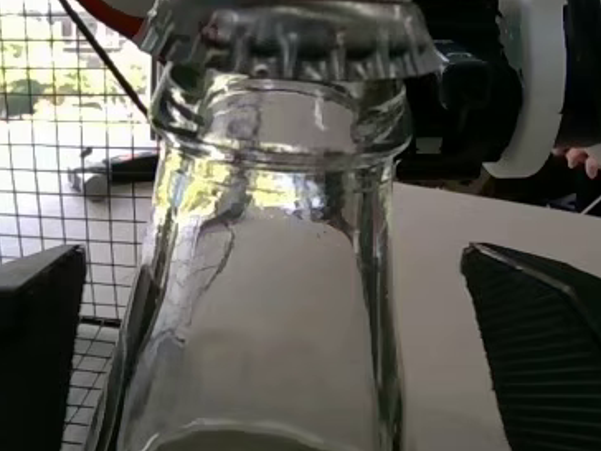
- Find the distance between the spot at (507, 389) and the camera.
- about 8.7 cm
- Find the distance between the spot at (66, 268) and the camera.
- about 9.4 cm
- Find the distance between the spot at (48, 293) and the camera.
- about 8.5 cm
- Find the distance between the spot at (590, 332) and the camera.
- about 7.4 cm
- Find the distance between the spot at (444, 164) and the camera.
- about 20.9 cm
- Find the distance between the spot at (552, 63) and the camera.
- about 19.0 cm
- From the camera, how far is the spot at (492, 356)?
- about 9.4 cm
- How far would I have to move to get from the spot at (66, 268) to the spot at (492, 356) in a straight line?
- about 6.2 cm
